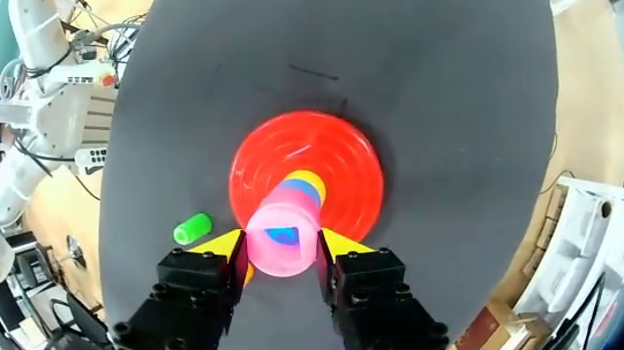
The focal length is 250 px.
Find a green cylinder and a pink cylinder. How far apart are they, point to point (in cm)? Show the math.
Green cylinder: at (200, 226), depth ≈ 27.4 cm
Pink cylinder: at (286, 208), depth ≈ 11.1 cm
Offset across the image ≈ 12.9 cm
Depth offset = 27.4 - 11.1 = 16.3 cm
Distance = √(offset across the image² + depth offset²) = √(12.9² + 16.3²) = 20.8 cm
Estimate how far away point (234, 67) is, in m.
0.286
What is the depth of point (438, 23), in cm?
23.1
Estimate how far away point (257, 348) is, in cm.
29.6
